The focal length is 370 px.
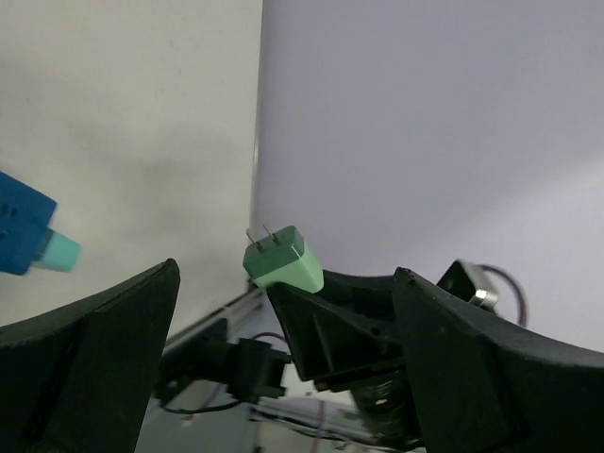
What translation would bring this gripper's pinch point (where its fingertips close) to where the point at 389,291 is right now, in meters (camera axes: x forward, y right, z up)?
(0.144, 0.076, -0.032)

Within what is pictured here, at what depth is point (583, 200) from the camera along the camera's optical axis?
2.205ft

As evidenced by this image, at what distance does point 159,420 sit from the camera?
0.517 meters

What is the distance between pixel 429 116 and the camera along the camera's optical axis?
0.734 metres

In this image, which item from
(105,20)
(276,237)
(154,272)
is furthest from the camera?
(105,20)

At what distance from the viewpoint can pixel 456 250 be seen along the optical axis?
0.744m

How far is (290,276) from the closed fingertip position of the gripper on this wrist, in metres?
0.101

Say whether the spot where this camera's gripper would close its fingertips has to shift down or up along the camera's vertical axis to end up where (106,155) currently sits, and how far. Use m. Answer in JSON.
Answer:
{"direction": "up", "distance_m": 0.096}

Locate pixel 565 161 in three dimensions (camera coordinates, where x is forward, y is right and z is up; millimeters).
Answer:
(674, 489, 124)

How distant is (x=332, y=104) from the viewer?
786 mm

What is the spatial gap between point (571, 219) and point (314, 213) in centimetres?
49.4

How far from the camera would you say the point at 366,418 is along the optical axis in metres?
0.331

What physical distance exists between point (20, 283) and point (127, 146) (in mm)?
180

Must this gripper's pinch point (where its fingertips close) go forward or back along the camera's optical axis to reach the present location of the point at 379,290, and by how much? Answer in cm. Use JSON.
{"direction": "forward", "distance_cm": 14.4}

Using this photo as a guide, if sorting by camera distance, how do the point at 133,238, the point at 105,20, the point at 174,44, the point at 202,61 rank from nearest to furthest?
the point at 105,20, the point at 133,238, the point at 174,44, the point at 202,61

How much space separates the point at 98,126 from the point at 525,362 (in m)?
0.415

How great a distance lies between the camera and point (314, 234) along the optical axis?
826 mm

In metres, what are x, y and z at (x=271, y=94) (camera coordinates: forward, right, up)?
(0.822, -0.065, 0.299)

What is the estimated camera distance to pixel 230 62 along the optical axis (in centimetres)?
62.7

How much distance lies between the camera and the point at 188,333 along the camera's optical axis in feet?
1.866

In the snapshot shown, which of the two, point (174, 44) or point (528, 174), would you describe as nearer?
point (174, 44)

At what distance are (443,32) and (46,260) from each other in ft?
2.489

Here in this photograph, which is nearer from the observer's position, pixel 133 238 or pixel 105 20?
pixel 105 20

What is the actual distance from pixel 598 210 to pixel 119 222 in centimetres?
79.1

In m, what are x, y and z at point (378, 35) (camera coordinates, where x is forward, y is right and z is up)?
(0.746, 0.159, 0.394)

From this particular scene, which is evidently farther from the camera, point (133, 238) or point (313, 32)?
point (313, 32)

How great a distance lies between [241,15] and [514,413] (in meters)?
0.728
